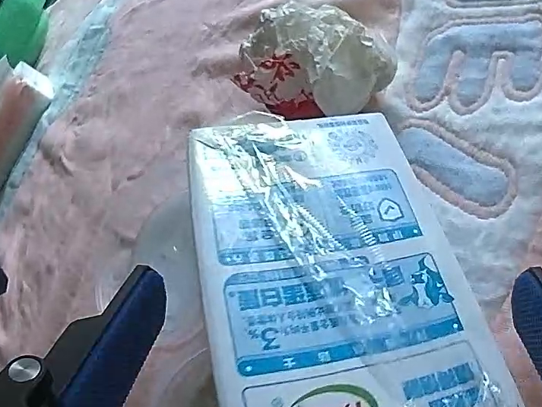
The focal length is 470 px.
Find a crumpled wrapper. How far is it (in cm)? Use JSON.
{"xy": [315, 63], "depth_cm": 16.5}
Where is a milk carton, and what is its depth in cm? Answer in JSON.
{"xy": [334, 314], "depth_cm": 9.8}
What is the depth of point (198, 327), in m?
0.193
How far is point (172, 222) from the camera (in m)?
0.237
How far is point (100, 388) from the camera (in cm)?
7.4
